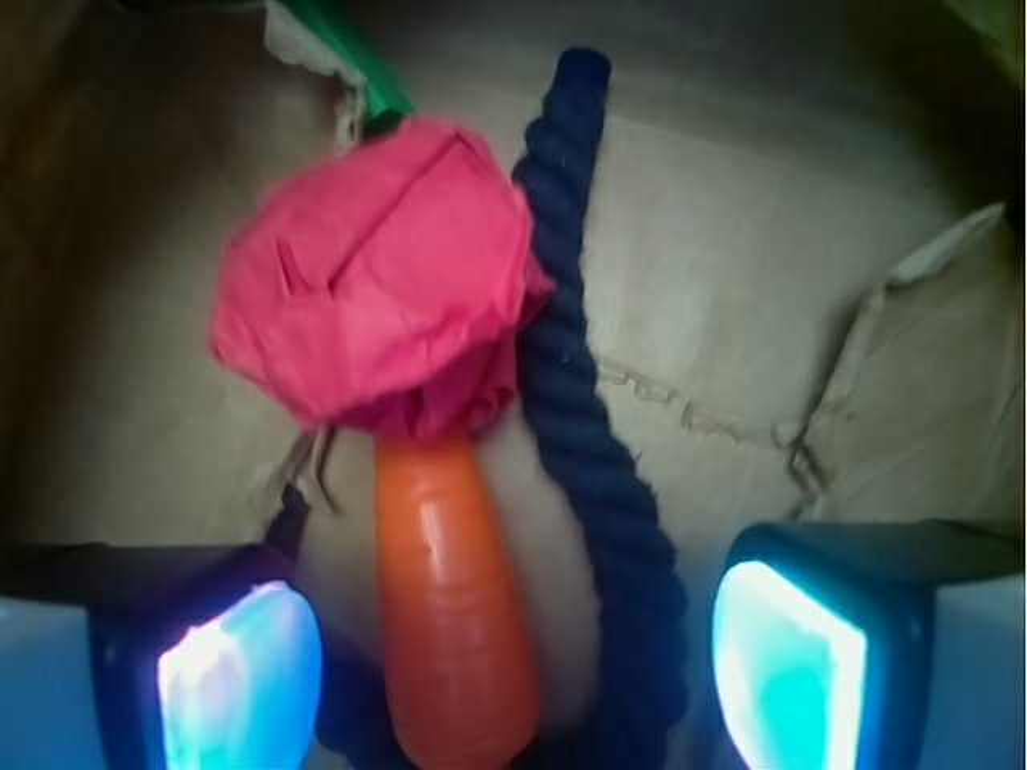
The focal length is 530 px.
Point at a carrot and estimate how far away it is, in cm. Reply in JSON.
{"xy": [458, 656], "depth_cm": 9.0}
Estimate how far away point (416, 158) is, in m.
0.070
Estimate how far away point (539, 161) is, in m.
0.112
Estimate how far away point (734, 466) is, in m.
0.115
